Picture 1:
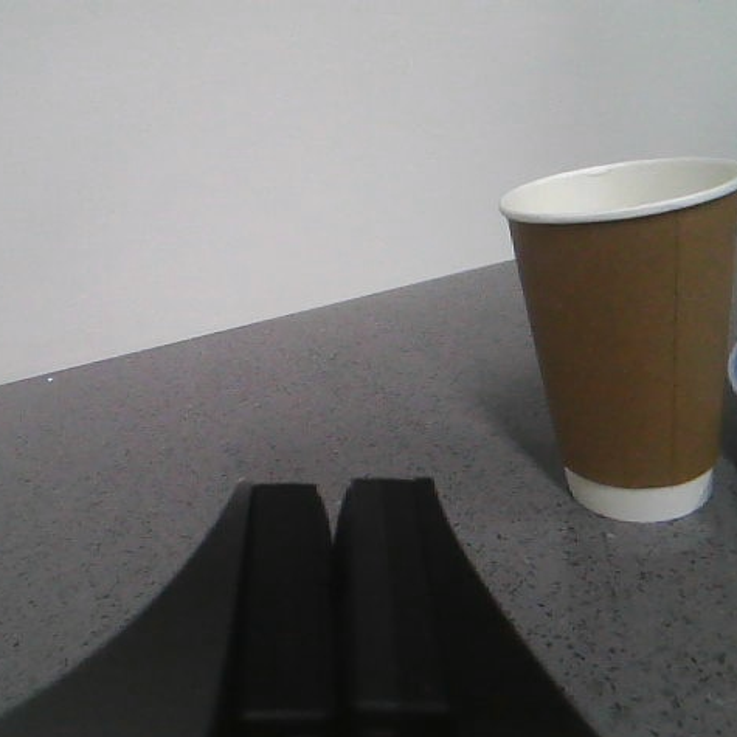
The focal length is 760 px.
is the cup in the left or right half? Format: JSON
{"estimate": "right"}
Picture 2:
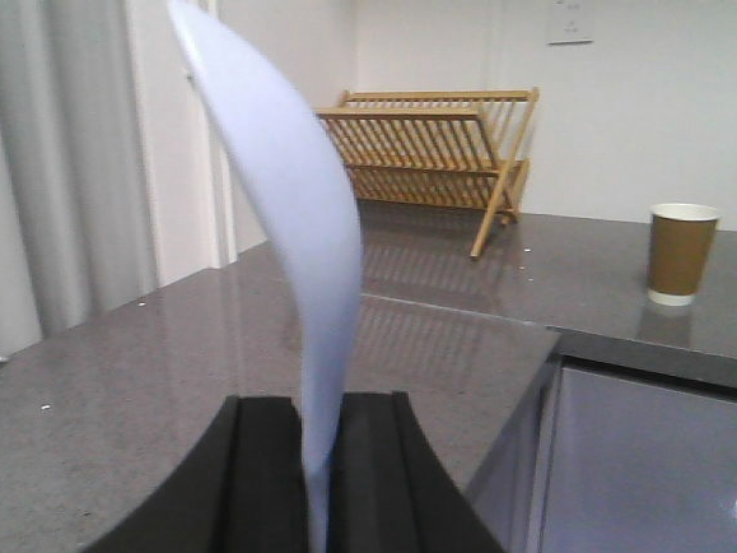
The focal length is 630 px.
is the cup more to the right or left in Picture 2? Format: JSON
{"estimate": "right"}
